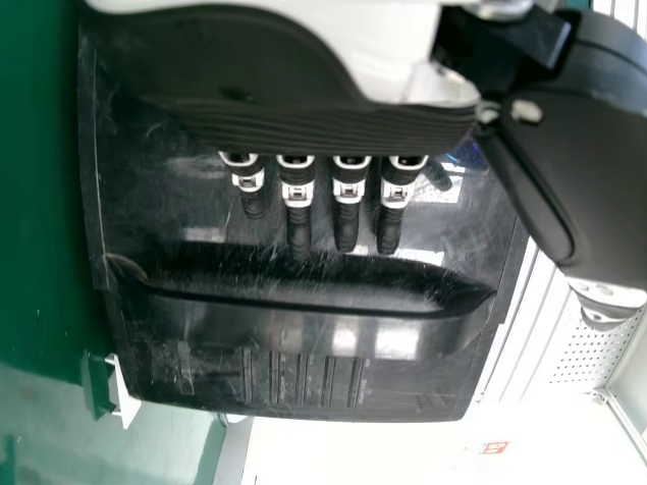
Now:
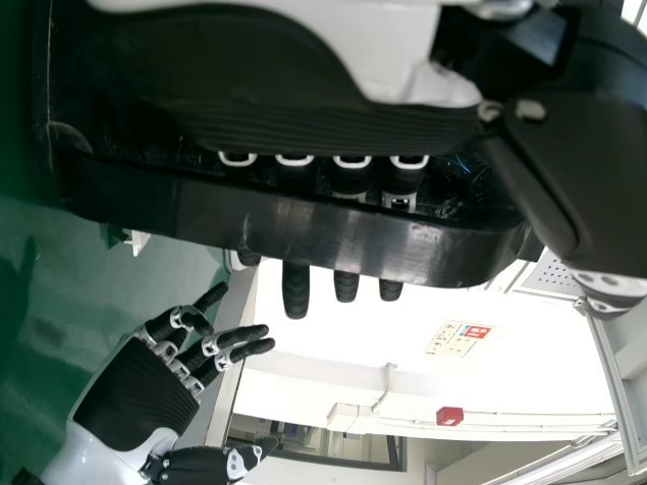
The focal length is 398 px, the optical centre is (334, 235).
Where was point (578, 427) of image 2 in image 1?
out of view
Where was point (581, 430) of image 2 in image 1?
out of view
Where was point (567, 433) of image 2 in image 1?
out of view
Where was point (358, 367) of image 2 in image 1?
out of view
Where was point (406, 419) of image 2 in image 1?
out of view
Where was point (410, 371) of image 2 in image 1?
out of view
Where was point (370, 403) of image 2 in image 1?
out of view
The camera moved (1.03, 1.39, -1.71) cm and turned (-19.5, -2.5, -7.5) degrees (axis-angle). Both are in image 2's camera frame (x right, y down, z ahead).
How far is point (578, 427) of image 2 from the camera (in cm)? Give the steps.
Same point in image 1: out of view, so can't triangulate
Estimated depth ≈ 123.1 cm
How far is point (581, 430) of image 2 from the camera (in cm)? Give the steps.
Same point in image 1: out of view, so can't triangulate
Estimated depth ≈ 123.2 cm
